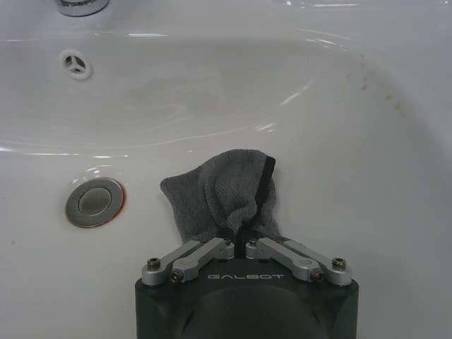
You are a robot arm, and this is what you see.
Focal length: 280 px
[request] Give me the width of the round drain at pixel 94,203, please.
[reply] 59 millimeters
